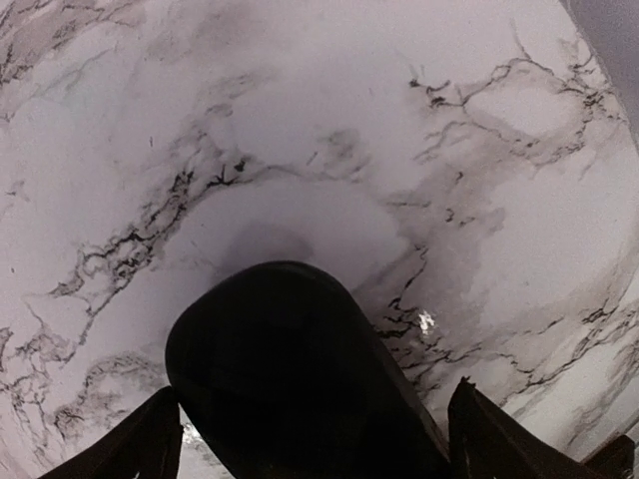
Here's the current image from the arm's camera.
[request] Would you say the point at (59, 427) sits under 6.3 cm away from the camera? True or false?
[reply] false
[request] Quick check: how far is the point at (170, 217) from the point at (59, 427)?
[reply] It comes to 128 mm.
